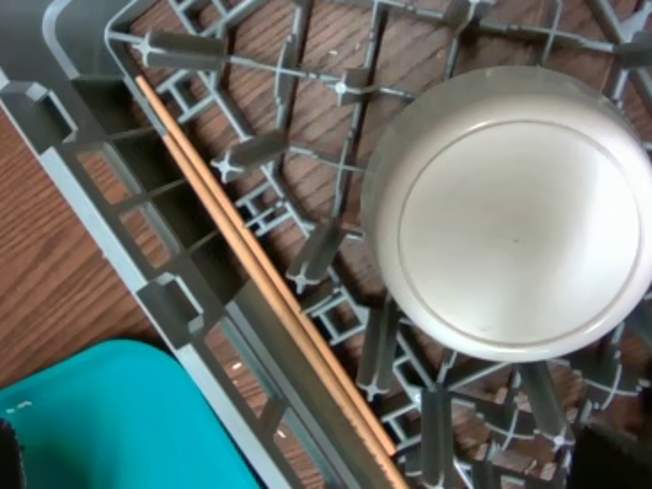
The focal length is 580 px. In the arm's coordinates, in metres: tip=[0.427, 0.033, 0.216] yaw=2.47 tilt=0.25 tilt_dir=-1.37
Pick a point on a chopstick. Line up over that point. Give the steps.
Chopstick: pixel (210, 191)
Going straight down, the gripper lands at: (364, 241)
Gap right in the picture ~ -0.086 m
Gap up in the picture ~ 0.005 m
Picture right, in the arm's axes = (cos(yaw), sin(yaw)) = (cos(2.47), sin(2.47)) = (-0.783, 0.622)
Picture up, in the arm's axes = (-sin(yaw), cos(yaw)) = (-0.622, -0.783)
Move = gap right * picture right + gap up * picture up = -0.086 * (-0.783, 0.622) + 0.005 * (-0.622, -0.783) = (0.064, -0.057) m
Goal = tip + move = (0.427, 0.033) + (0.064, -0.057) = (0.491, -0.024) m
Length of the move = sqrt(0.064**2 + (-0.057)**2) = 0.086 m
Lined up before moving (within 0.02 m)? 0.086 >= 0.02, so no
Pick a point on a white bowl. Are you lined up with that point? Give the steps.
White bowl: pixel (514, 208)
Going straight down, the gripper lands at: (364, 241)
Gap right in the picture ~ 0.053 m
Gap up in the picture ~ 0.017 m
Picture right, in the arm's axes = (cos(yaw), sin(yaw)) = (cos(2.47), sin(2.47)) = (-0.783, 0.622)
Picture up, in the arm's axes = (-sin(yaw), cos(yaw)) = (-0.622, -0.783)
Move = gap right * picture right + gap up * picture up = 0.053 * (-0.783, 0.622) + 0.017 * (-0.622, -0.783) = (-0.052, 0.020) m
Goal = tip + move = (0.427, 0.033) + (-0.052, 0.020) = (0.375, 0.053) m
Length of the move = sqrt((-0.052)**2 + 0.020**2) = 0.056 m
Lined up (within 0.02 m)? 0.056 >= 0.02, so no
